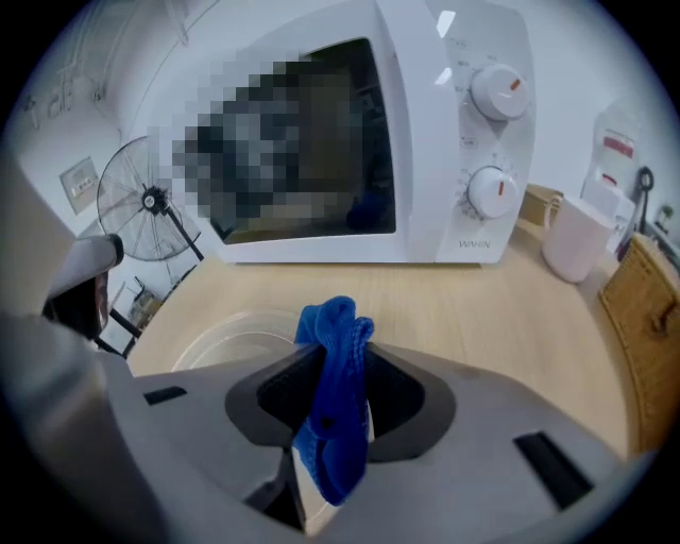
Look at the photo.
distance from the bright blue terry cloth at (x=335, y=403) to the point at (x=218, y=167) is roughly 259mm
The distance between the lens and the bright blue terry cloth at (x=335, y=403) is 92mm.
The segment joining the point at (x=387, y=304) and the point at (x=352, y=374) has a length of 84mm.
